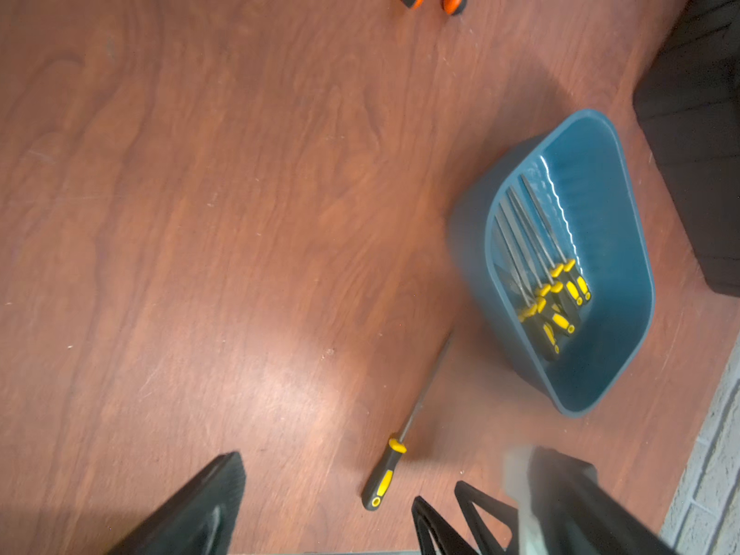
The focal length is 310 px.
how much do we translate the arm in the plane perpendicular to the gripper's axis to target the large black toolbox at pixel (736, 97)
(Unit: cm) Roughly is fine. Leave out the unit. Positive means left and up. [-32, 10]
How much more forward travel do the fingers need to be level with the large black toolbox, in cm? Roughly is fine. Leave out the unit. 27
